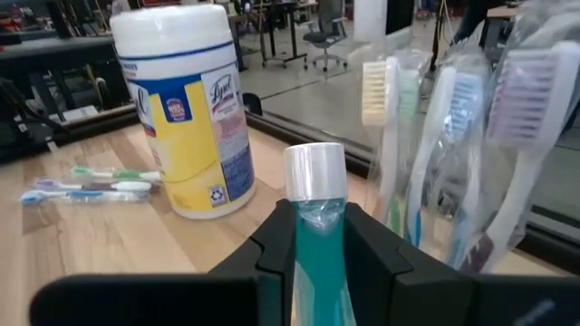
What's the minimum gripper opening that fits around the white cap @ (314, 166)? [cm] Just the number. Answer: 2.1
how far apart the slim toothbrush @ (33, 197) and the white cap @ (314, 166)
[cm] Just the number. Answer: 46.9
